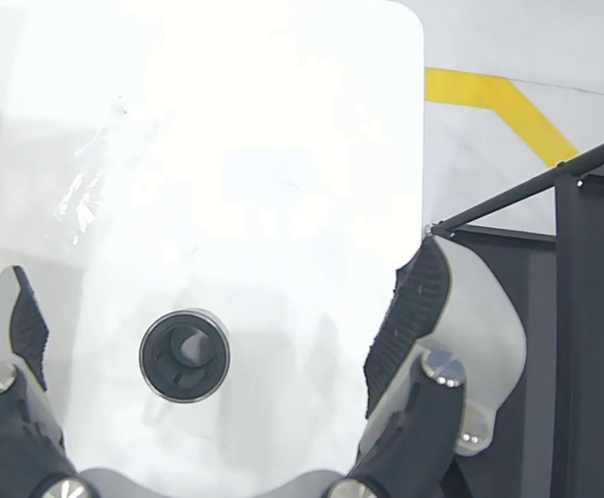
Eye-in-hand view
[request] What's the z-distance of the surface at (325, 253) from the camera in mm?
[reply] 296
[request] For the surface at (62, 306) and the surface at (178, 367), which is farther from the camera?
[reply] surface at (62, 306)
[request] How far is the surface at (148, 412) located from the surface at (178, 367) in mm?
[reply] 82
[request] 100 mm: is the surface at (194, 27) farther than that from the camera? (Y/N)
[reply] Y
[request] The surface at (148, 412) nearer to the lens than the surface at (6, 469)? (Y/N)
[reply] N
